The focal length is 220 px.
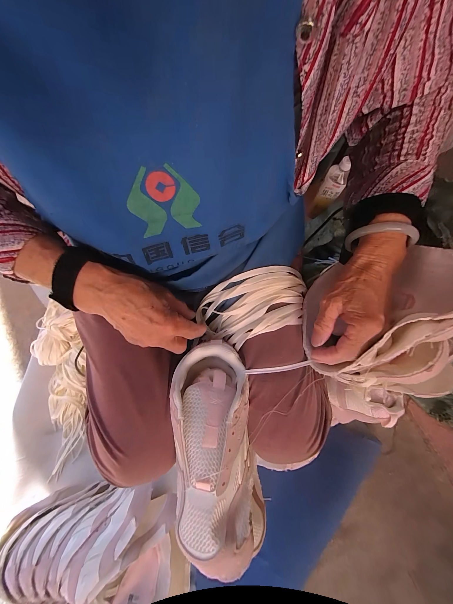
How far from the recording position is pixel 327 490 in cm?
55.7

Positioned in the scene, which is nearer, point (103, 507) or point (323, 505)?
point (103, 507)

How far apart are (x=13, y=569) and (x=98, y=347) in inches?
21.23

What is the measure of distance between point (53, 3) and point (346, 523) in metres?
0.92

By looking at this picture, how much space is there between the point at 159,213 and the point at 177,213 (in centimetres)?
1.7

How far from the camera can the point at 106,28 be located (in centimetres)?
11.7

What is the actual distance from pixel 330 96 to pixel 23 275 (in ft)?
0.98

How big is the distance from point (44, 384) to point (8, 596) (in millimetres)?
399

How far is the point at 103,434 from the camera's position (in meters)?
0.26

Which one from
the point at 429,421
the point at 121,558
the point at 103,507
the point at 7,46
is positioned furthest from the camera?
the point at 429,421

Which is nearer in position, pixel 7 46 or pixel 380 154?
pixel 7 46

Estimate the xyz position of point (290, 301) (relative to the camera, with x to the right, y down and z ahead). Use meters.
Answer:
(0.088, -0.001, 0.303)

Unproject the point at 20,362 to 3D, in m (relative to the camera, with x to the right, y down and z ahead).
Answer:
(-0.625, 0.185, 0.678)

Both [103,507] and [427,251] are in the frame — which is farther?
[103,507]

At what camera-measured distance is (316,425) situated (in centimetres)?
28.7

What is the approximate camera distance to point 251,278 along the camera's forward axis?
0.29m

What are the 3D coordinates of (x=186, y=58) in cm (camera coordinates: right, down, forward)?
(-2.3, -14.1, 12.9)

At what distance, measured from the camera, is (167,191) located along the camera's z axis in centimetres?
20.1

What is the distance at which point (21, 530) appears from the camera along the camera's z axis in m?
0.47

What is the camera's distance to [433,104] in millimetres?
205

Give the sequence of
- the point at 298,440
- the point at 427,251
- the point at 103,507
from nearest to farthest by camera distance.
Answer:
1. the point at 427,251
2. the point at 298,440
3. the point at 103,507

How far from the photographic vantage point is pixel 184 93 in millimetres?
143

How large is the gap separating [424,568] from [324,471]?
1.080 ft
